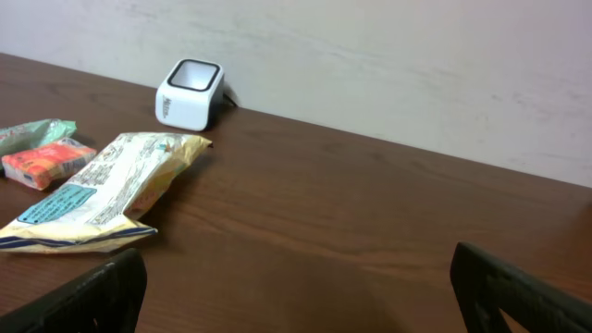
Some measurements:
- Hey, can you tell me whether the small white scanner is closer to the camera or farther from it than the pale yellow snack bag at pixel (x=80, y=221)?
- Farther
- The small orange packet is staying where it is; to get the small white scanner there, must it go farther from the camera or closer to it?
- Closer
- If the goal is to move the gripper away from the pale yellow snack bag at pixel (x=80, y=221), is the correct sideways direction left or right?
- Right
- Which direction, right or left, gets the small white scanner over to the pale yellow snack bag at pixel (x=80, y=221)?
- Left
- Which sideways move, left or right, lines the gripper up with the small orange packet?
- Left
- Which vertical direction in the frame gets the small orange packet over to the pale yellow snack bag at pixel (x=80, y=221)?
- Down
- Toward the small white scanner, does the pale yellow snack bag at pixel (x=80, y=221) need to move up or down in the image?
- Up
